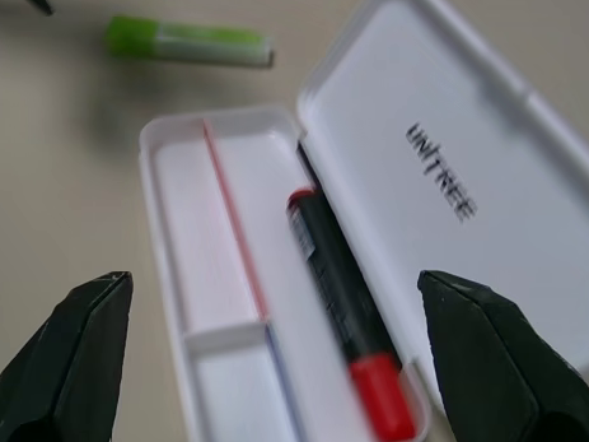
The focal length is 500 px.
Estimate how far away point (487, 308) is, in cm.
9.4
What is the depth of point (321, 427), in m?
0.19
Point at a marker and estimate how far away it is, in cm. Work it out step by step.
Location: (355, 319)
Edges: (304, 189), (403, 440)
Apparent size = sqrt((403 - 304)^2 + (440 - 189)^2) = 270 px
True size ≈ 11.6 cm
Distance = focal length * true size / apparent size = 500 * 11.6 / 270 = 21.5 cm
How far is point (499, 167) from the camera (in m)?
0.18
